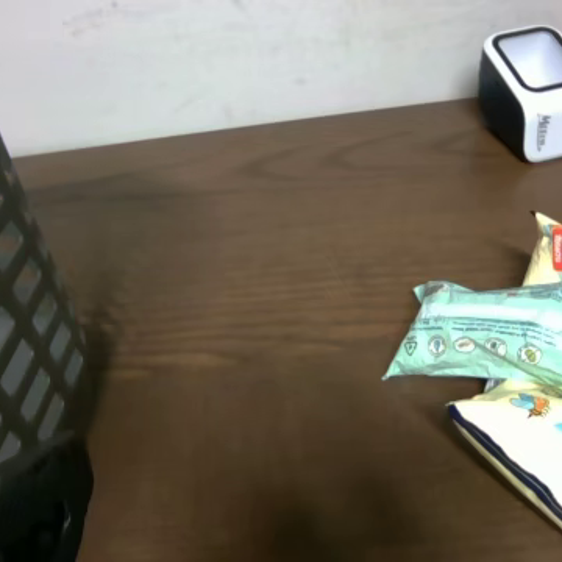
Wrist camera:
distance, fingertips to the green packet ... 0.216 meters
